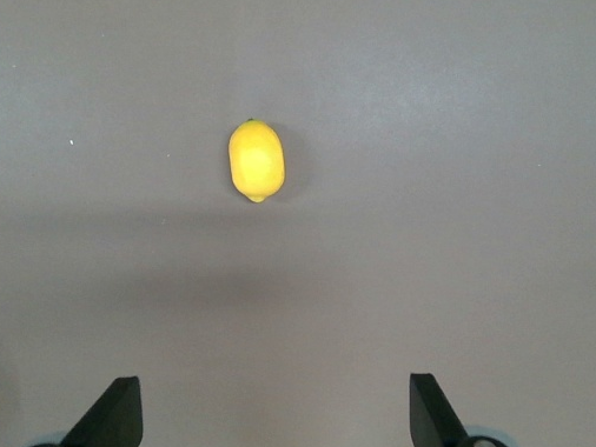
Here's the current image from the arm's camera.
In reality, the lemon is 5.9 centimetres wide.
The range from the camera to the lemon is 48.5 centimetres.
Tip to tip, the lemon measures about 9.1 centimetres.
